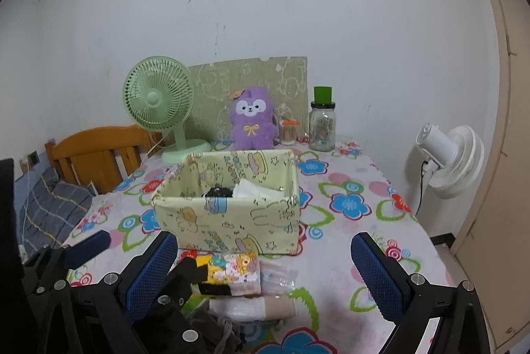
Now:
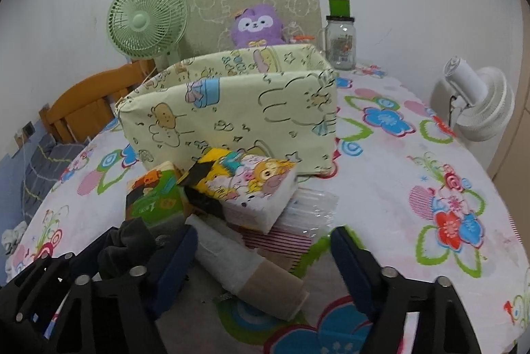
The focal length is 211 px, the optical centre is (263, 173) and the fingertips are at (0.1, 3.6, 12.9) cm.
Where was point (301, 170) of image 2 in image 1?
[277, 251]
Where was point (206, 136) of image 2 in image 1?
[216, 229]
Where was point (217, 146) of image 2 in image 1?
[222, 236]
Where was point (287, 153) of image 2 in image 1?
[267, 242]
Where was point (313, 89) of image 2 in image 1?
[283, 209]
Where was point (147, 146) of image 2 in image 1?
[173, 229]
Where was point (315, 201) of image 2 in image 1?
[282, 275]
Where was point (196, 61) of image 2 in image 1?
[204, 156]
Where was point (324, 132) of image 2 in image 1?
[291, 230]
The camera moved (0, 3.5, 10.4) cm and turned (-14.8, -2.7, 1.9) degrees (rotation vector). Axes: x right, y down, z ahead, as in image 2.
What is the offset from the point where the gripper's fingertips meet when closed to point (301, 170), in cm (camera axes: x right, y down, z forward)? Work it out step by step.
Match in image 1: (277, 251)
Lens distortion: too large to triangulate
Depth by eye ≈ 18.4 cm
Right of the camera = (x - centre x) × depth / focal length = (301 - 263) × 18.4 / 211 = 3.3 cm
Down from the camera = (y - centre y) × depth / focal length = (170 - 173) × 18.4 / 211 = -0.3 cm
Offset = (right, down, depth) - fingertips = (3.3, -0.3, 18.4) - (0.1, 3.6, 12.9) = (3.2, -3.9, 5.5) cm
Is that point where the fingertips would close? no
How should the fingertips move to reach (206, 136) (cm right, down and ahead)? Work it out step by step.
Match in image 1: (216, 229)
Lens distortion: too large to triangulate
Depth by eye ≈ 16.7 cm
Right of the camera ≈ -4.7 cm
Down from the camera ≈ -3.0 cm
Offset = (right, down, depth) - fingertips = (-4.7, -3.0, 16.7) - (0.1, 3.6, 12.9) = (-4.8, -6.6, 3.8) cm
Is that point where the fingertips would close? no
